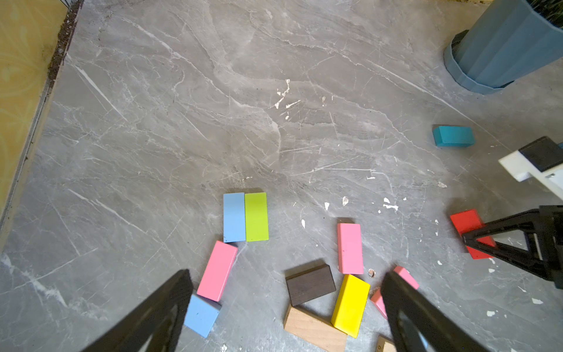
* **the green block at (255,199) horizontal offset from tool tip:** 0.038 meters left
* **L/R of the teal building block at (450,136) w.r.t. gripper:** right
* **the dark brown block at (309,284) side-to-side offset from the fingertips:** 0.034 meters right
* **the teal building block at (450,136) forward offset from the gripper tips along the gripper's pointing direction:** 0.257 meters
* **claw tip to the light blue block at (233,199) distance:** 0.188 meters
* **range to the yellow block at (347,316) from gripper tips:** 0.206 meters
* **TCP to the green block at (255,199) along tool axis:** 0.164 meters
